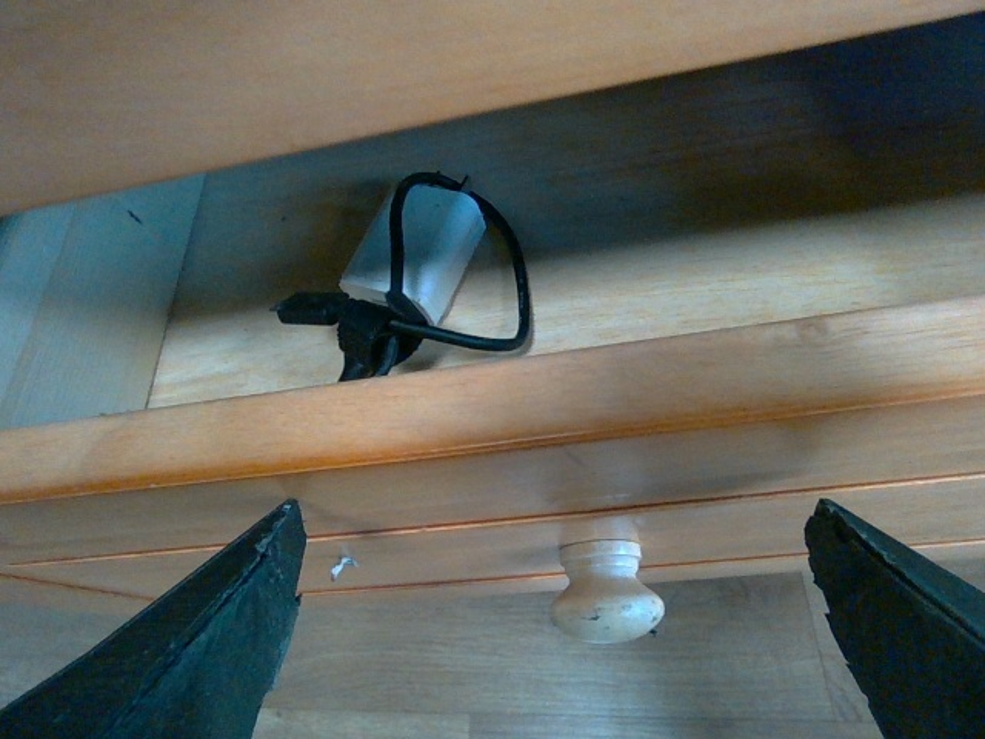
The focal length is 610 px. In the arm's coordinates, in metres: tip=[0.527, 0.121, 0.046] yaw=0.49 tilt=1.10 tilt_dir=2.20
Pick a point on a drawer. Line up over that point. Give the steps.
Drawer: at (462, 414)
Where the gripper would land: (542, 514)
Offset right in the picture ≈ -0.007 m
Offset up in the picture ≈ 0.007 m
Picture right, in the arm's axes = (cos(yaw), sin(yaw)) = (cos(0.49), sin(0.49)) = (0.882, 0.471)
Picture up, in the arm's axes = (-sin(yaw), cos(yaw)) = (-0.471, 0.882)
Move = offset right · picture right + offset up · picture up = -0.007 · (0.882, 0.471) + 0.007 · (-0.471, 0.882) = (-0.009, 0.003) m
New position = tip + move = (0.527, 0.121) + (-0.009, 0.003) = (0.518, 0.124) m
Distance to move = √((-0.009)² + 0.003²) = 0.009 m
Lined up to begin with (within 0.02 m)? 0.009 < 0.02, so yes
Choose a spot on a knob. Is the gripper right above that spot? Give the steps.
Knob: at (605, 590)
Where the gripper would land: (542, 514)
Offset right in the picture ≈ 0.006 m
Offset up in the picture ≈ -0.006 m
Picture right, in the arm's axes = (cos(yaw), sin(yaw)) = (cos(0.49), sin(0.49)) = (0.882, 0.471)
Picture up, in the arm's axes = (-sin(yaw), cos(yaw)) = (-0.471, 0.882)
Move = offset right · picture right + offset up · picture up = 0.006 · (0.882, 0.471) + (-0.006) · (-0.471, 0.882) = (0.008, -0.002) m
New position = tip + move = (0.527, 0.121) + (0.008, -0.002) = (0.535, 0.119) m
Distance to move = √(0.008² + (-0.002)²) = 0.008 m
Lined up (within 0.02 m)? 0.008 < 0.02, so yes
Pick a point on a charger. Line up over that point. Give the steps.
Charger: at (414, 262)
Where the gripper would land: (542, 514)
Offset right in the picture ≈ -0.050 m
Offset up in the picture ≈ 0.110 m
Picture right, in the arm's axes = (cos(yaw), sin(yaw)) = (cos(0.49), sin(0.49)) = (0.882, 0.471)
Picture up, in the arm's axes = (-sin(yaw), cos(yaw)) = (-0.471, 0.882)
Move = offset right · picture right + offset up · picture up = -0.050 · (0.882, 0.471) + 0.110 · (-0.471, 0.882) = (-0.096, 0.073) m
New position = tip + move = (0.527, 0.121) + (-0.096, 0.073) = (0.431, 0.194) m
Distance to move = √((-0.096)² + 0.073²) = 0.121 m
Lined up to begin with (within 0.02 m)? 0.121 ≥ 0.02, so no
